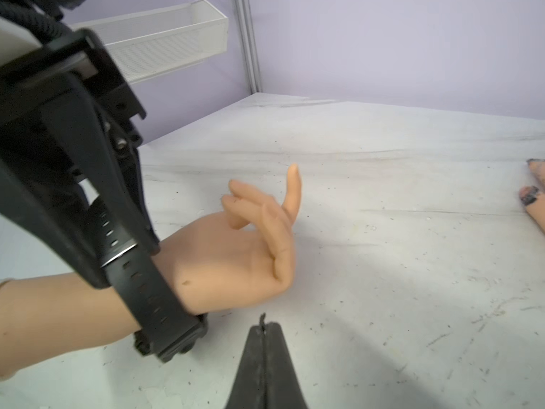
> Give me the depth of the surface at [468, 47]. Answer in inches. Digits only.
15.6
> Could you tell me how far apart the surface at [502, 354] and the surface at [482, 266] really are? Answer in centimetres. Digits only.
6.7
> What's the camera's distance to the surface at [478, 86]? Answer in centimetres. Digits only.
41.1
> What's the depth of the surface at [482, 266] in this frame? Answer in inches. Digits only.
8.0
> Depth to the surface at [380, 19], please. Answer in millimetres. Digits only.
462
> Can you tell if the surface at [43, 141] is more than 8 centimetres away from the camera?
yes
